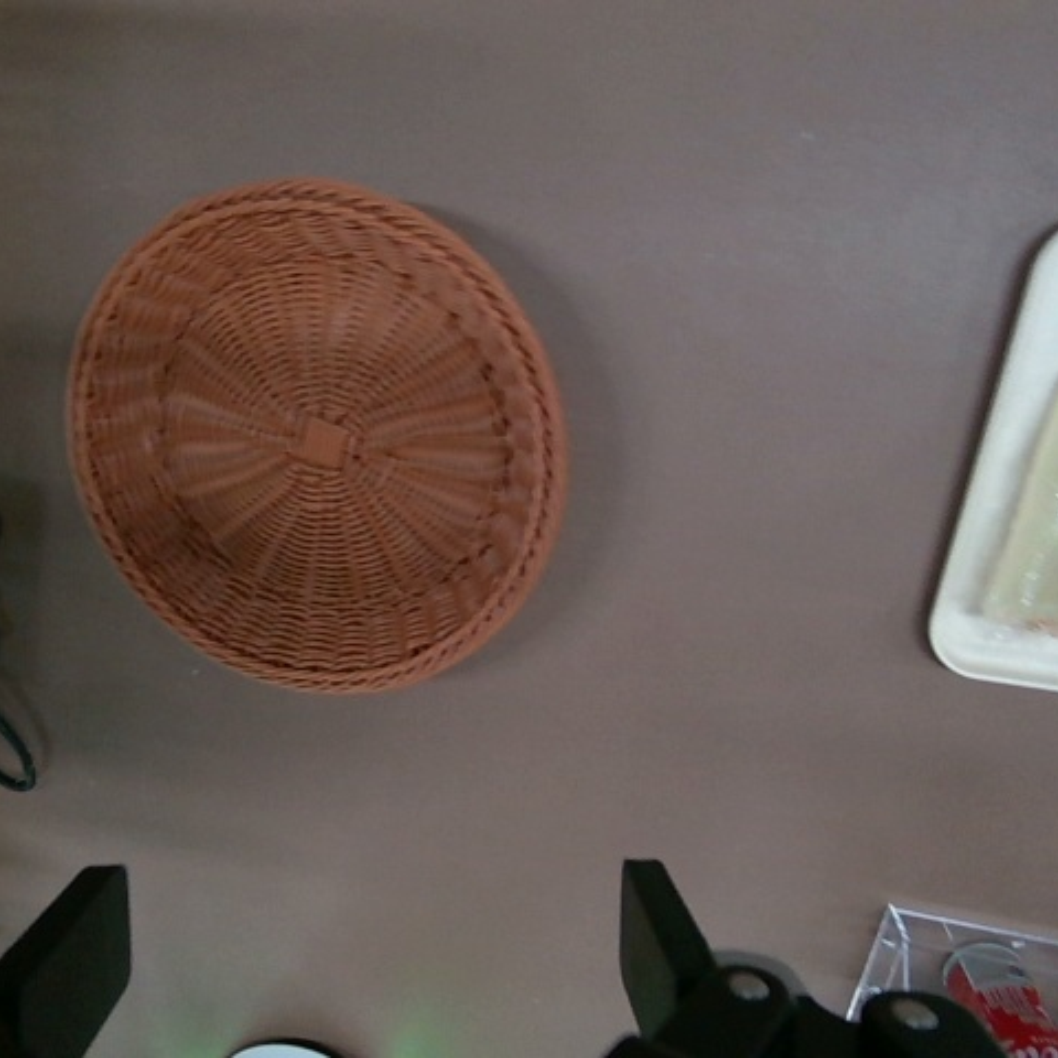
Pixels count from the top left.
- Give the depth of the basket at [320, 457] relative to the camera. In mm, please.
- ~520 mm
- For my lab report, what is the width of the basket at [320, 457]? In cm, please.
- ~28.5 cm
